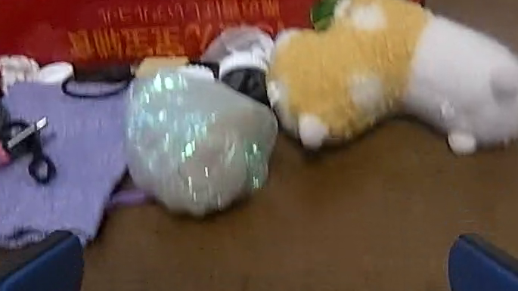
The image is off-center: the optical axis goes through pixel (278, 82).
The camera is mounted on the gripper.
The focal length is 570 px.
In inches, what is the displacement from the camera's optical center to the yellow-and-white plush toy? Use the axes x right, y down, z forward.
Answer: (2.3, -0.7, 11.1)
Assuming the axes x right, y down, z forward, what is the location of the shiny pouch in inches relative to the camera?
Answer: (-1.2, 0.7, 8.9)
